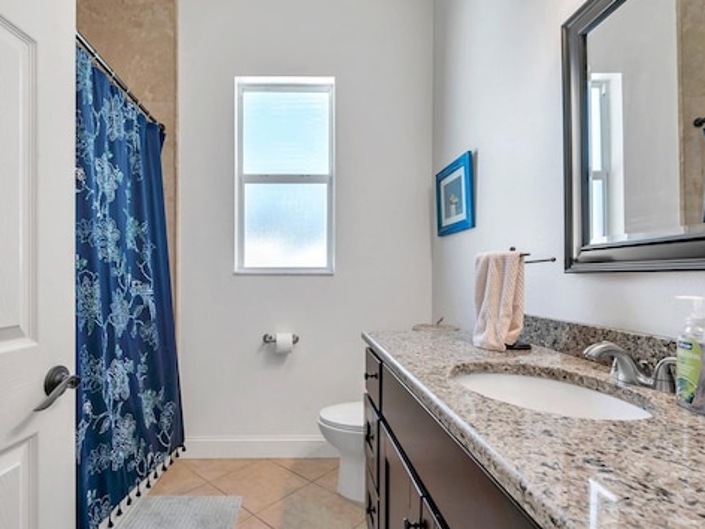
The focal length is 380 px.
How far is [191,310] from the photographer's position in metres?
2.13

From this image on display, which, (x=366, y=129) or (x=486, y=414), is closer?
(x=486, y=414)

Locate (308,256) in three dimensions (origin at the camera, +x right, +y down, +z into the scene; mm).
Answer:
(-293, -48, 2335)

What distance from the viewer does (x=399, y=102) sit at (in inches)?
92.2

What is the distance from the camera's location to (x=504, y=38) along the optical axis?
1.60 m

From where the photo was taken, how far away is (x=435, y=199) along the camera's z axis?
7.54 ft

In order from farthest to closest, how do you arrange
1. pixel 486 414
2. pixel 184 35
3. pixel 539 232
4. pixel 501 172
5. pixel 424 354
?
pixel 184 35 > pixel 501 172 > pixel 539 232 > pixel 424 354 > pixel 486 414

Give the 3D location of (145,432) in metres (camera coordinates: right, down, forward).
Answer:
(-0.92, 0.75, 1.53)

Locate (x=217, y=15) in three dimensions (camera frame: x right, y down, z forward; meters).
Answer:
(-0.81, -1.46, 2.18)

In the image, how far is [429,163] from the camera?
92.9 inches

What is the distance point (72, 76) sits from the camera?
2.59 feet

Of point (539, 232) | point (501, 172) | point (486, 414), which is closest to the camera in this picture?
point (486, 414)

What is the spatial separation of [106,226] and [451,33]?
6.39ft

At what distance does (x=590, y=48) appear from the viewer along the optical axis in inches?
45.5

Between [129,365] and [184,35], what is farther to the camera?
[184,35]

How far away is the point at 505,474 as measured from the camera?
1.54 ft

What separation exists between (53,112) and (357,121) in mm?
1803

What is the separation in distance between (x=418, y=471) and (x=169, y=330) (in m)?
1.46

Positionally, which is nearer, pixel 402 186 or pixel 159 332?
pixel 159 332

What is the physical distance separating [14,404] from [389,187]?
2.04 metres

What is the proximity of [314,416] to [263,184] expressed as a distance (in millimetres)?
1449

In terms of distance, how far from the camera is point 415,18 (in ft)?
7.70

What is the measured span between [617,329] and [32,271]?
1328mm
